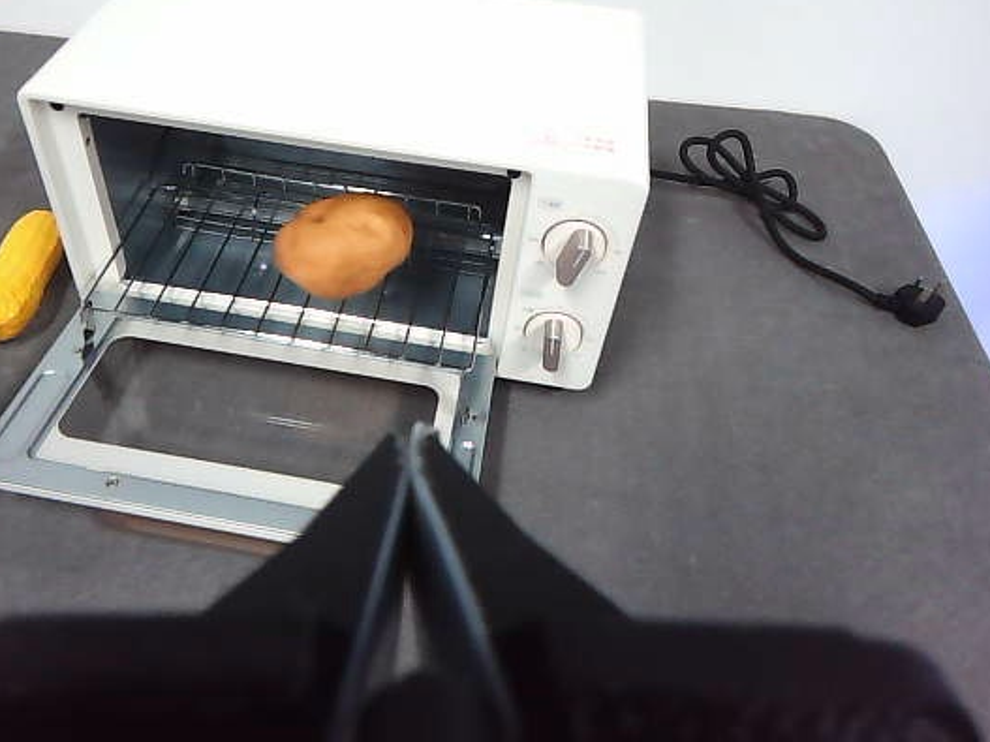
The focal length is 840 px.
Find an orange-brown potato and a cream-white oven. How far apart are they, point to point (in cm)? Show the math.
Orange-brown potato: pixel (342, 245), depth ≈ 51.4 cm
Cream-white oven: pixel (365, 47), depth ≈ 53.5 cm
Gap in the image plane ≈ 12.7 cm
Depth gap = 53.5 - 51.4 = 2.1 cm
Distance = sqrt(gap in the image plane^2 + depth gap^2) = sqrt(12.7^2 + 2.1^2) = 12.9 cm
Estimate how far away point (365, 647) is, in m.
0.084
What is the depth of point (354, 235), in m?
0.516
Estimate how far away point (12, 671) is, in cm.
5.3
